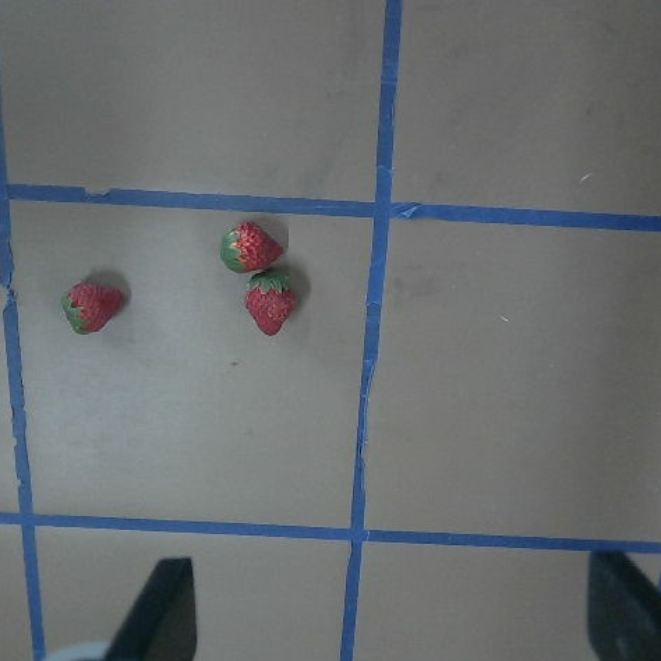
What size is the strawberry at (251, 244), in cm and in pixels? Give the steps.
True size ≈ 3.1 cm
Endpoints: (229, 268), (264, 232)
Apparent size = √((264 − 229)² + (268 − 232)²) = 50 px
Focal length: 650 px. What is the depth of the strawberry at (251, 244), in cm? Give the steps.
Distance = focal length × true size ÷ apparent size = 650 × 3.1 ÷ 50 = 40.3 cm
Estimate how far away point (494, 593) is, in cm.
49.3
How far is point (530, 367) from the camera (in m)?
0.443
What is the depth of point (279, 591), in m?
0.493
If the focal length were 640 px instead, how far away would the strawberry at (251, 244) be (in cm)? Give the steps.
Distance = focal length × true size ÷ apparent size = 640 × 3.1 ÷ 50 = 39.7 cm
